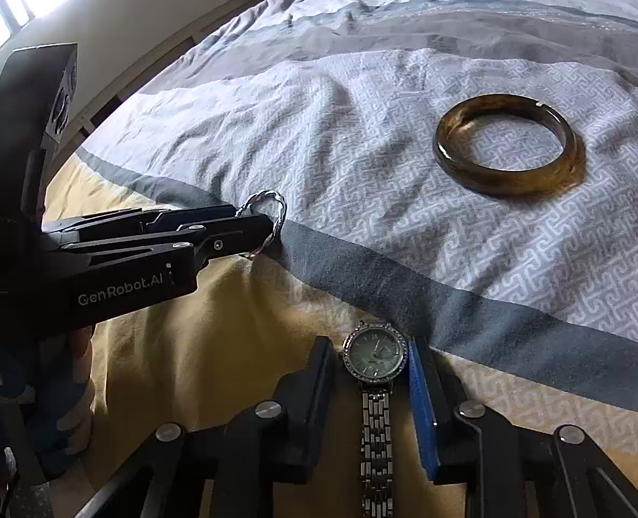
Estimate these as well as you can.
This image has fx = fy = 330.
**Quick one: depth of point <460, 35>?
1) 331 mm
2) 152 mm
3) 225 mm
4) 103 mm**
3)

**Could you figure out which of point <225, 124> and point <598, 162> is farther away?
1) point <225, 124>
2) point <598, 162>**
1)

**Is point <222, 268> nearer to the point the photo was taken from than point <540, 423>?
1) Yes
2) No**
2)

**Estimate how far from the lens point <627, 312> is.
1) 76 mm
2) 52 mm**
1)

**Depth to point <326, 493>, please.
1) 89 mm
2) 324 mm
3) 617 mm
4) 170 mm**
1)

